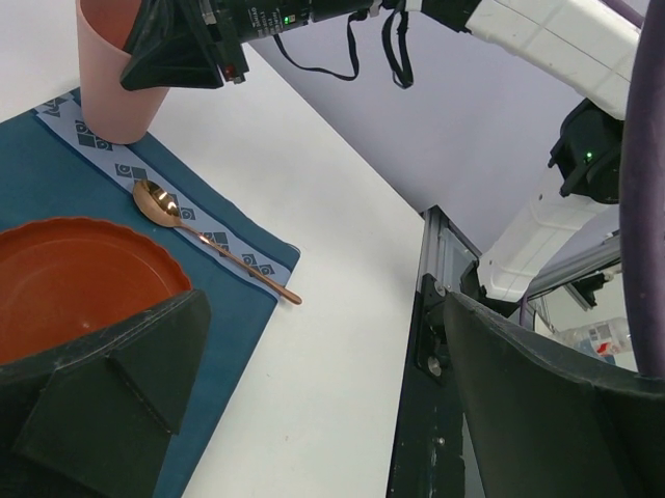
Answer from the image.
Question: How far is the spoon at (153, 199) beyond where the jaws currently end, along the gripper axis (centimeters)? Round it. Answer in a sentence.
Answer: The approach-axis offset between the TCP and the spoon at (153, 199) is 21 cm.

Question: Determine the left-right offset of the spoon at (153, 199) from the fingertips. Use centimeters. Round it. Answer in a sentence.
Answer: To be in line with the spoon at (153, 199), the fingertips should slide 18 cm to the left.

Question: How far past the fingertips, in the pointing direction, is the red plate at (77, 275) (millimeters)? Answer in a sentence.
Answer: Moving straight along its axis, the tool tip reaches the level of the red plate at (77, 275) after 110 mm.

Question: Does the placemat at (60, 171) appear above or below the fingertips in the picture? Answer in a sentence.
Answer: The placemat at (60, 171) appears above the fingertips in the picture.

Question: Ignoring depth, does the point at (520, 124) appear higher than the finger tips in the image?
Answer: Yes.

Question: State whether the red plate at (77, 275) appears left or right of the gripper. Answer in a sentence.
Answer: With the gripper as reference, the red plate at (77, 275) sits to the left.

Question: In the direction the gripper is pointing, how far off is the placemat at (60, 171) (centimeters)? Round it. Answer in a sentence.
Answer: The along-axis distance from the fingertips to the placemat at (60, 171) works out to 20 cm.

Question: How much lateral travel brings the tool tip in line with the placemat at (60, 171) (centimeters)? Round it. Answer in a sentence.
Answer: To line the gripper up with the placemat at (60, 171), it needs to move 25 cm to the left.

